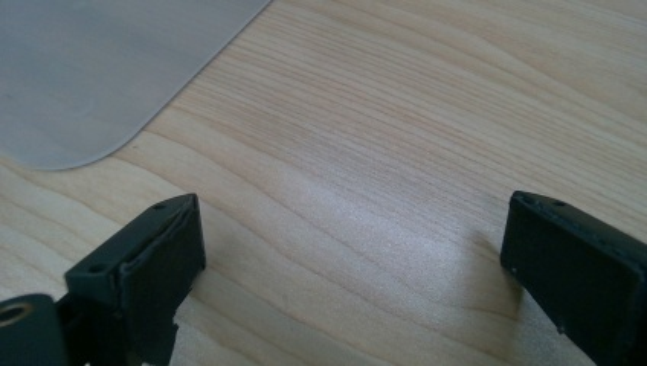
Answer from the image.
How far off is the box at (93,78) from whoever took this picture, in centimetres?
Maybe 13.1 cm.
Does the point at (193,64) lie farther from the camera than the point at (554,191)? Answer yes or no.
yes
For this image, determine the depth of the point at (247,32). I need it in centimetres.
Maybe 14.3 cm.
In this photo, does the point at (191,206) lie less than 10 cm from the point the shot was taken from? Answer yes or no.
yes
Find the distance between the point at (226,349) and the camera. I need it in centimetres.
8.6 cm from the camera.
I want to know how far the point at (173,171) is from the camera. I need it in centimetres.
I'd estimate 11.1 cm.
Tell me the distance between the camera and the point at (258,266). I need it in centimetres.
9.6 cm.
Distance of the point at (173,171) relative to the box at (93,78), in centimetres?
5.9 cm or so.
